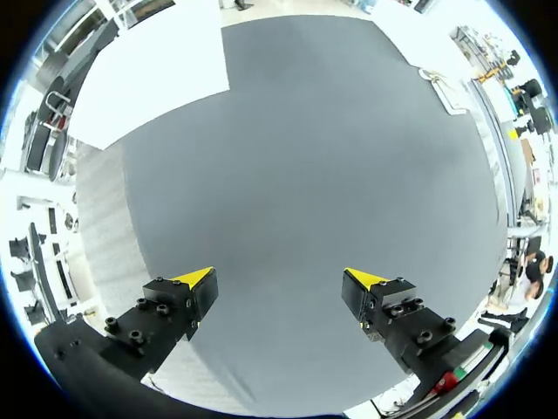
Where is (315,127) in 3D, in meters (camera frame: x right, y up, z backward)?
(0.070, 0.156, -0.327)

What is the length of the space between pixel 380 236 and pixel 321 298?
16.5cm

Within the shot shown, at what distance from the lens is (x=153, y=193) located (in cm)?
30.7

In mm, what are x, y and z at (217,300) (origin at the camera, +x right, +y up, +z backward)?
(-114, -173, -302)

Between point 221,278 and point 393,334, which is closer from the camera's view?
point 393,334

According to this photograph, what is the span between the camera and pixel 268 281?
12.11 inches

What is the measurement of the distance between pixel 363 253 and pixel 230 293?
257 millimetres

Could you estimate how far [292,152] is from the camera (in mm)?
322

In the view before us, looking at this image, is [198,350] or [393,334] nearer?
[393,334]

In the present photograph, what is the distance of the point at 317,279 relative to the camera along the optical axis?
31.1cm

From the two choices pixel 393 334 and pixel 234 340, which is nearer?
pixel 393 334

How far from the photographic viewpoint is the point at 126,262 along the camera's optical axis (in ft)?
0.988

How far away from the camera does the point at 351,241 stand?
31.7 cm

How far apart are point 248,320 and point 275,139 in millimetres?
344

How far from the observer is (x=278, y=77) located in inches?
13.03

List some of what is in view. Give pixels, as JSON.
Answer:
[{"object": "bag", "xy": [446, 90]}]

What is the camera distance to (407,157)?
33.3 cm

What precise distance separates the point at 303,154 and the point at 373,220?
18.2cm
